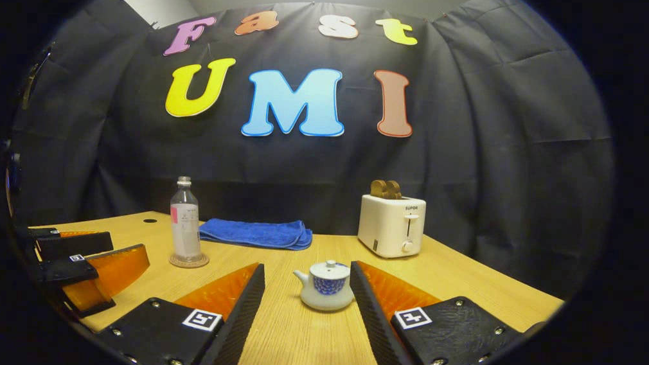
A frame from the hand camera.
Prompt: Depth to the small white teapot seen at (325, 287), please. No need to be exact. Don't use digits.
Response: Twenty-four centimetres

Prompt: How far is it from the white toaster seen at (391, 225) over to the folded blue towel seen at (256, 233)? No need to be exact. Don't use digits.
Response: Thirty-seven centimetres

Prompt: Quick one: the white toaster seen at (391, 225) nearer the lens than the folded blue towel seen at (256, 233)?
Response: Yes

Prompt: What distance separates the spot at pixel (195, 222) from the camera? No need to be exact. Don't use digits.
Response: Thirty-four centimetres

Prompt: Checking: how far is the spot at pixel (207, 290) from my camera right now? No need to be exact. Don't use digits.
Response: Nine centimetres

Prompt: I'm checking: the spot at pixel (317, 81) further than 140 centimetres from the camera?
Response: No

Prompt: What's the camera depth reading for the spot at pixel (430, 44)? No need to be exact. Don't use digits.
Response: Seventy-one centimetres

